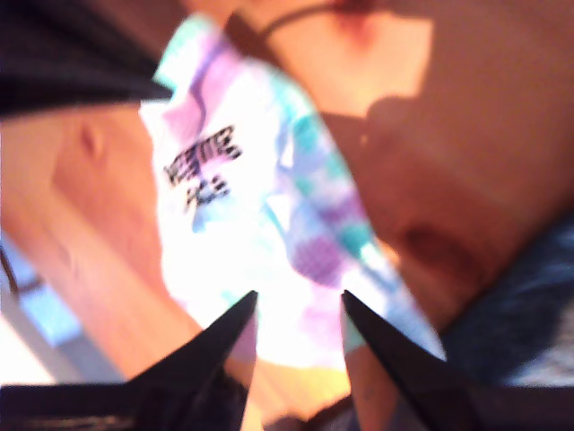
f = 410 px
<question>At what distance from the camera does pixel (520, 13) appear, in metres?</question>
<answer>0.138 m</answer>
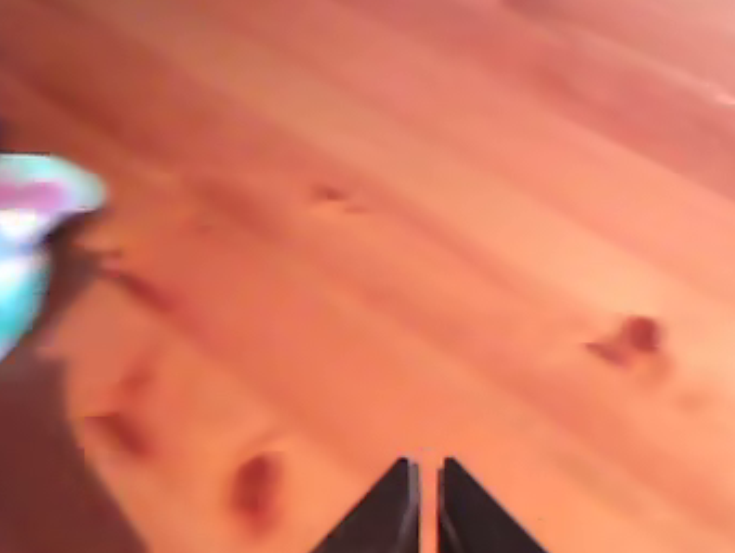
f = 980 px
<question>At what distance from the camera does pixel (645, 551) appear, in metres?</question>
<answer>0.308 m</answer>
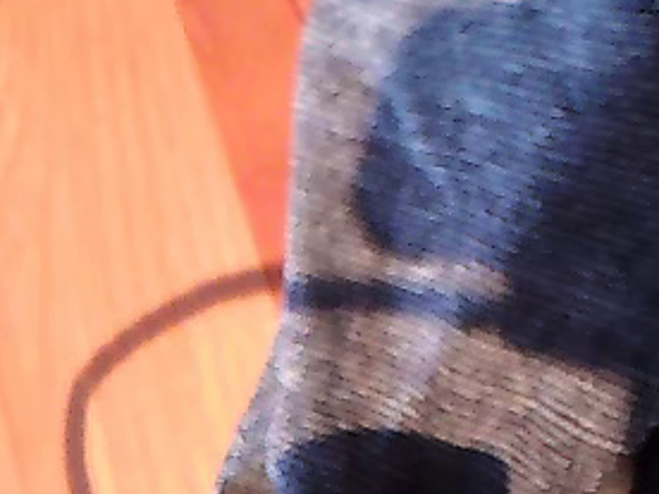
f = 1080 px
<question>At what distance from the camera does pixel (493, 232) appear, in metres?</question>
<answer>0.110 m</answer>
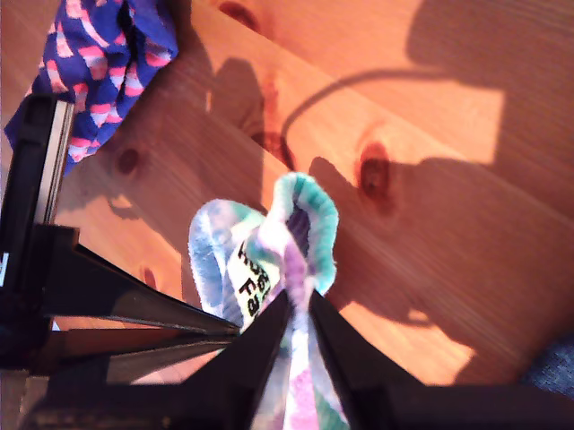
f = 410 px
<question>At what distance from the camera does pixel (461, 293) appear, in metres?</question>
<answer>0.158 m</answer>
